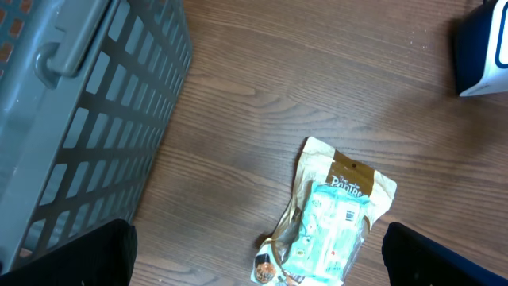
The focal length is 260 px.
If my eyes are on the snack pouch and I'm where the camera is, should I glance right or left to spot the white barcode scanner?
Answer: right
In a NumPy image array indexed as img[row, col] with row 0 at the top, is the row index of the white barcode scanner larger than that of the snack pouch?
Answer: no
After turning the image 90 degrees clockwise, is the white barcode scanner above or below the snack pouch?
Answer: below
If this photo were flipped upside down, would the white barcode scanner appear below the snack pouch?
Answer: yes
